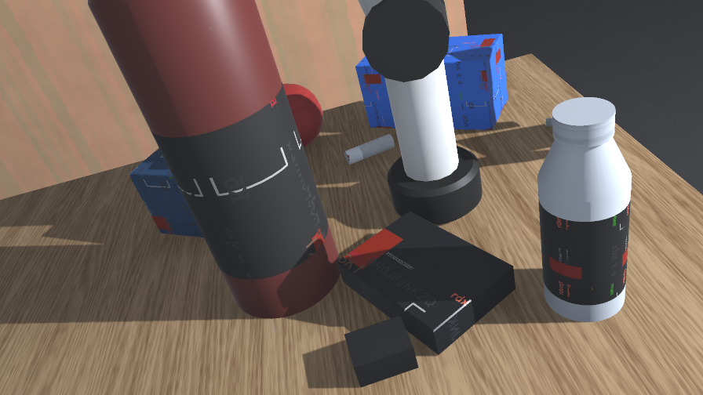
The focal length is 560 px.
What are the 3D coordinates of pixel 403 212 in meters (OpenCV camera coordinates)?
(0.043, 0.013, 0.456)

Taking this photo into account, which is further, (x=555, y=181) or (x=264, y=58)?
(x=264, y=58)

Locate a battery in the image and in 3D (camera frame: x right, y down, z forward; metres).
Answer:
(369, 149), at (0.018, -0.048, 0.553)

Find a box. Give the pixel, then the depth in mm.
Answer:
[427, 279], 370 mm

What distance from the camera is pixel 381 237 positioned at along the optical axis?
0.417 m

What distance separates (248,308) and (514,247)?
0.201 metres

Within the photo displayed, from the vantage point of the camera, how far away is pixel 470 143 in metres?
0.539

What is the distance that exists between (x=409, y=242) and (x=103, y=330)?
253 mm

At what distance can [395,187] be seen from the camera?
1.475 ft

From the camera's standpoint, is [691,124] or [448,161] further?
[691,124]

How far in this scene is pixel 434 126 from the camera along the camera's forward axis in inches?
16.32

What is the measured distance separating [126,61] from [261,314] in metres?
0.199

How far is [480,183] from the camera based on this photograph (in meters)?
0.455

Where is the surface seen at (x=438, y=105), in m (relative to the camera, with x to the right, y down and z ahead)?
(0.063, -0.067, 0.407)

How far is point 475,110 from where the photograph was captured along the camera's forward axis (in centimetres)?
54.3

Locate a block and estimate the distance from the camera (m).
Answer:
(380,351), 0.335 m

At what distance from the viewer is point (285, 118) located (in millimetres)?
350

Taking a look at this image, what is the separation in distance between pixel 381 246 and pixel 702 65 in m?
1.866

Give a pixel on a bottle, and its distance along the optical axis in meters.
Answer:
[584, 212], 0.294 meters

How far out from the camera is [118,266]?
0.510 metres

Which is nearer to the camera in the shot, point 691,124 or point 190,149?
point 190,149
